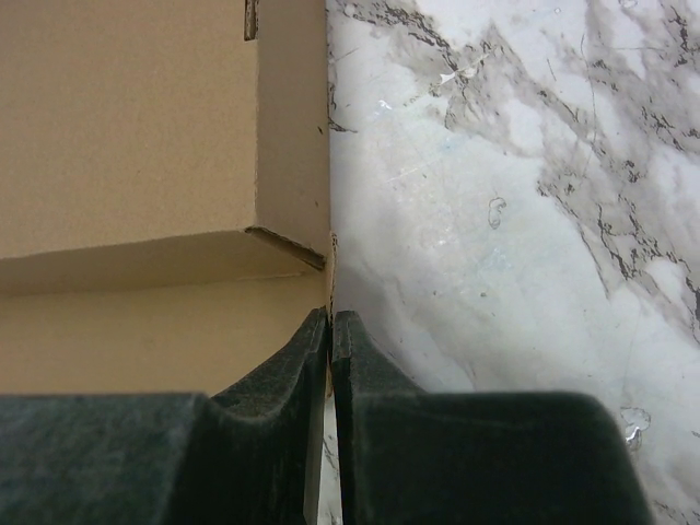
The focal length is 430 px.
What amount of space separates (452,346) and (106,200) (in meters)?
0.131

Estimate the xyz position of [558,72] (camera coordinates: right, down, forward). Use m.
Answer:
(0.080, -0.075, 0.166)

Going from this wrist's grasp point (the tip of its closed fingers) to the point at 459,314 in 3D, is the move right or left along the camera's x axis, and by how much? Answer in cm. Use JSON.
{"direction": "right", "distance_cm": 4.8}

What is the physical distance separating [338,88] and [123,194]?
0.342ft

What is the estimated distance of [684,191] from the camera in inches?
5.80

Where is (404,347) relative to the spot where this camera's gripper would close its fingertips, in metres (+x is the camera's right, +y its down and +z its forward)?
(0.027, 0.014, 0.019)

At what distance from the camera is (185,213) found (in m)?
0.130

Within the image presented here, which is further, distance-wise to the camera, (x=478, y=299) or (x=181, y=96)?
(x=478, y=299)

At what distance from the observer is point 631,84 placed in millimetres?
157

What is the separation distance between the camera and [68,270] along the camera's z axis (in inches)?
6.59

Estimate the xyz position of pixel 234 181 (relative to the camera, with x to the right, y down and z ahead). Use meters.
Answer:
(-0.035, -0.025, 0.126)

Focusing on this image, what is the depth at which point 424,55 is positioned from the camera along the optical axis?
183mm

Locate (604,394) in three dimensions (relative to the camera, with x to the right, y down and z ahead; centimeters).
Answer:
(8.6, 4.4, 14.6)

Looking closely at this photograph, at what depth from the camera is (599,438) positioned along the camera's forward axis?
0.105ft

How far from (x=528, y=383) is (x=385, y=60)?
0.145m

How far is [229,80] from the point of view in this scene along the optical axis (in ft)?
0.437

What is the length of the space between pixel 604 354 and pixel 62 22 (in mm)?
232

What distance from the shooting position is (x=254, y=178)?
0.125m

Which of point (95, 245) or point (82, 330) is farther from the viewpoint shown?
point (82, 330)

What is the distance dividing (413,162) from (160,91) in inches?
3.84

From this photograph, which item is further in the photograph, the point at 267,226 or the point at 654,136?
the point at 654,136

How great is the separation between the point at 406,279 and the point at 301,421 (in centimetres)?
10.7

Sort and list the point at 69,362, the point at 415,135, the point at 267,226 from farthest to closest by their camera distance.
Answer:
1. the point at 69,362
2. the point at 415,135
3. the point at 267,226

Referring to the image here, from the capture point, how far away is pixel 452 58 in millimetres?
180

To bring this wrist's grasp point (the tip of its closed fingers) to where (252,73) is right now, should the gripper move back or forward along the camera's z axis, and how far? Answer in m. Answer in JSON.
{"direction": "back", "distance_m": 0.018}

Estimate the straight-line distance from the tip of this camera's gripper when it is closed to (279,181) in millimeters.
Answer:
49

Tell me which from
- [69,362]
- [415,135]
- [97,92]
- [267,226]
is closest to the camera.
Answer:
[267,226]
